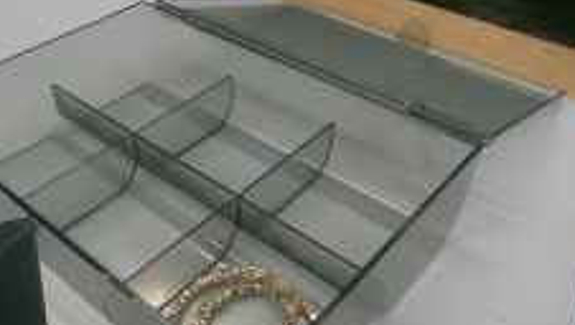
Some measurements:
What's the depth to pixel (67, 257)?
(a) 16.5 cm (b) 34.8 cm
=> a
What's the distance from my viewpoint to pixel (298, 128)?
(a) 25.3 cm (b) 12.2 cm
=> a
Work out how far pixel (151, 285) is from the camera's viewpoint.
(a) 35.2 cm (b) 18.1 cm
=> b
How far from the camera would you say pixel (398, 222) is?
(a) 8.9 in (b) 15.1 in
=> a
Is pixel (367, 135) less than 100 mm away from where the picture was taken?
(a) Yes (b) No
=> b
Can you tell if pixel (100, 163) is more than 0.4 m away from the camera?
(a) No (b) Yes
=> a
